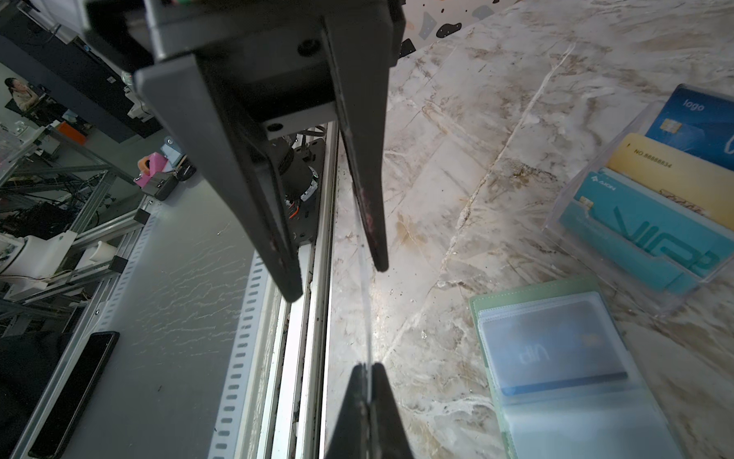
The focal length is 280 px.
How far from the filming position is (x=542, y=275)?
25.8 centimetres

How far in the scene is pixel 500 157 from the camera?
13.08 inches

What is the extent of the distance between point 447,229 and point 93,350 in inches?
24.45

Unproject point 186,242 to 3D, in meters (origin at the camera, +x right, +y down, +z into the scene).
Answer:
(-0.349, 0.022, 0.536)

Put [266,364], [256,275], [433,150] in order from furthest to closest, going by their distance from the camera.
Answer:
[256,275], [433,150], [266,364]

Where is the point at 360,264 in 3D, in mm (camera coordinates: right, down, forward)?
(-8, 40, 348)

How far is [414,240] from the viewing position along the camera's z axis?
331 mm

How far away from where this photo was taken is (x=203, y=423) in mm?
338

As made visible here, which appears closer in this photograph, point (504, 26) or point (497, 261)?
point (497, 261)

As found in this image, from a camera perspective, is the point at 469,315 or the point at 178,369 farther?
the point at 178,369

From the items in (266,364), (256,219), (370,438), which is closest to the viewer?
(370,438)

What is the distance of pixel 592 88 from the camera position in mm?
321

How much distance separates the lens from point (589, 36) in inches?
14.08

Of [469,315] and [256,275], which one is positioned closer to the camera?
[469,315]

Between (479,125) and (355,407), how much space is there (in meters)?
0.376

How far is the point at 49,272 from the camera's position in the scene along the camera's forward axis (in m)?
0.679

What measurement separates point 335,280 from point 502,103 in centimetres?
31.4

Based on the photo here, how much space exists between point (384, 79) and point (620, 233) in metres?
0.249

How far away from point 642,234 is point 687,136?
0.079m

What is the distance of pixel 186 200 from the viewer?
0.619m

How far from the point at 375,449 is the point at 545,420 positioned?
8.38 inches

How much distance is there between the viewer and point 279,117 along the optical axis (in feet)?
0.412

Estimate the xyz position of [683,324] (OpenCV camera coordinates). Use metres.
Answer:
(0.235, 0.066, 0.205)
